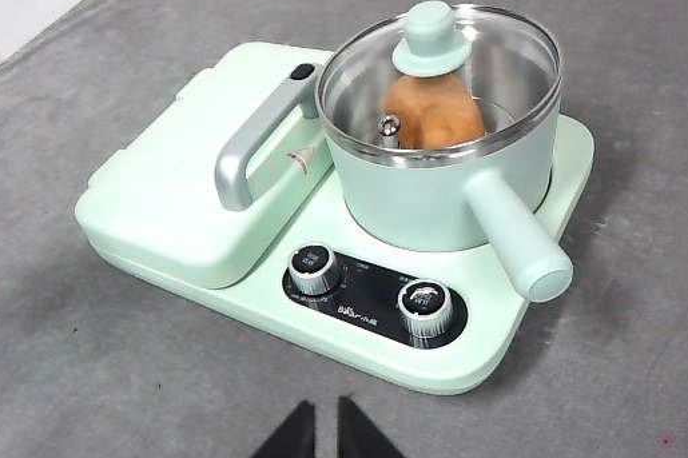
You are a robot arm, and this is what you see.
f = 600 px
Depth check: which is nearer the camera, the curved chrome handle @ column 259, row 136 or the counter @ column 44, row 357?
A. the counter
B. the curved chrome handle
B

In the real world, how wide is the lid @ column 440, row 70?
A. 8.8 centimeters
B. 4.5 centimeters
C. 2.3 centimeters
B

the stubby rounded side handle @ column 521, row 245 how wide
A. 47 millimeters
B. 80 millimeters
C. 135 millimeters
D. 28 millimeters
D

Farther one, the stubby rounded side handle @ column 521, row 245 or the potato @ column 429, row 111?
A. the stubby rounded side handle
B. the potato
B

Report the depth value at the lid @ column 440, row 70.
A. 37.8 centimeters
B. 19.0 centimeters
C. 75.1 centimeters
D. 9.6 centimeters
A

